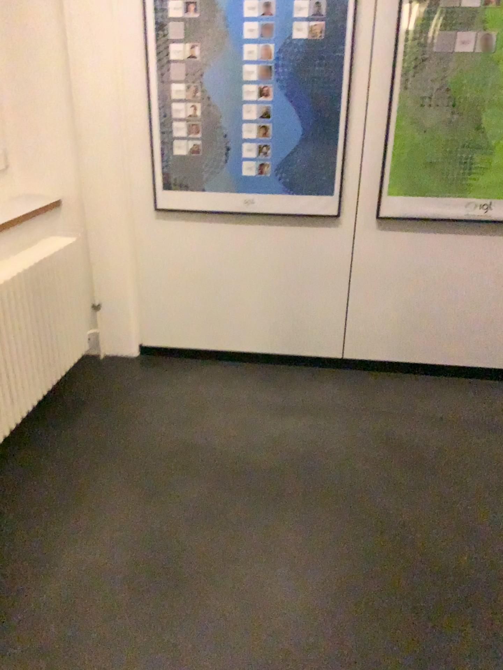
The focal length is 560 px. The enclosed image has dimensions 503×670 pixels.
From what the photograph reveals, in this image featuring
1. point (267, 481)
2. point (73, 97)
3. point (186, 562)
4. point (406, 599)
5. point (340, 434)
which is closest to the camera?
point (406, 599)

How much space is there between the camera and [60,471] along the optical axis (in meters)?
2.18

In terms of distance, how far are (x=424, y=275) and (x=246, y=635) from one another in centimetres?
190

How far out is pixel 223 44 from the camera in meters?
2.46

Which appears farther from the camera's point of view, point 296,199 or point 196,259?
point 196,259

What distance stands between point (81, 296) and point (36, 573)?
1.45 metres

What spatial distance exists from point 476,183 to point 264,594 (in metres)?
1.98

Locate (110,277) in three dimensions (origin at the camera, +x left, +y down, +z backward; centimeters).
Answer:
(75, -27, -299)

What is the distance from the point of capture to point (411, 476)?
219 cm

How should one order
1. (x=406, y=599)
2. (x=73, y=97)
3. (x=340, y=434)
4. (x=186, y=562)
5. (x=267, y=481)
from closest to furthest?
(x=406, y=599)
(x=186, y=562)
(x=267, y=481)
(x=340, y=434)
(x=73, y=97)

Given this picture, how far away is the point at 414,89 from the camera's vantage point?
8.02 ft

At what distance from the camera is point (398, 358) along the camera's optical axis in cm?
300

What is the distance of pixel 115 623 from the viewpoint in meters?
1.58

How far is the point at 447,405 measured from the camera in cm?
270

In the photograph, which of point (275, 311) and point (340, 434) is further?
point (275, 311)

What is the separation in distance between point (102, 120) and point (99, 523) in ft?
6.03

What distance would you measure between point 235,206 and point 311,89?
2.10 feet

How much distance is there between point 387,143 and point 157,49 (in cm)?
113

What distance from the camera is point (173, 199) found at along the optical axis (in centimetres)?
278

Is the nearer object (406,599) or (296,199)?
(406,599)

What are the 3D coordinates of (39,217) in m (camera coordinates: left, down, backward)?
(1.00, -0.53, -2.65)

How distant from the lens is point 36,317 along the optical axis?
2.33 meters

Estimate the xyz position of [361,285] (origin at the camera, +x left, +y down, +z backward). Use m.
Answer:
(-0.57, -0.22, -2.86)
